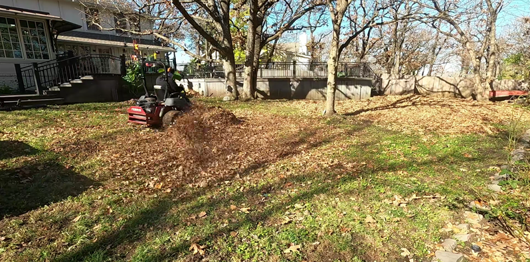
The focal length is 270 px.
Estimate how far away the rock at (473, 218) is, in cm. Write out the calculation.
Opposite edges: (463, 214), (483, 219)
True size ≈ 25.5 cm
Apparent size = √((483 - 463)² + (219 - 214)²) = 21 px
Depth = focal length × true size / apparent size = 270 × 25.5 / 21 = 327.9 cm
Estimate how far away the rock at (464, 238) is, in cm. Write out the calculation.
Opposite edges: (452, 237), (473, 236)
True size ≈ 23.3 cm
Apparent size = √((473 - 452)² + (237 - 236)²) = 21 px
Depth = focal length × true size / apparent size = 270 × 23.3 / 21 = 299.6 cm
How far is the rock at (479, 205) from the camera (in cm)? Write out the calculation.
Opposite edges: (469, 203), (490, 209)
True size ≈ 29.9 cm
Apparent size = √((490 - 469)² + (209 - 203)²) = 22 px
Depth = focal length × true size / apparent size = 270 × 29.9 / 22 = 367.0 cm
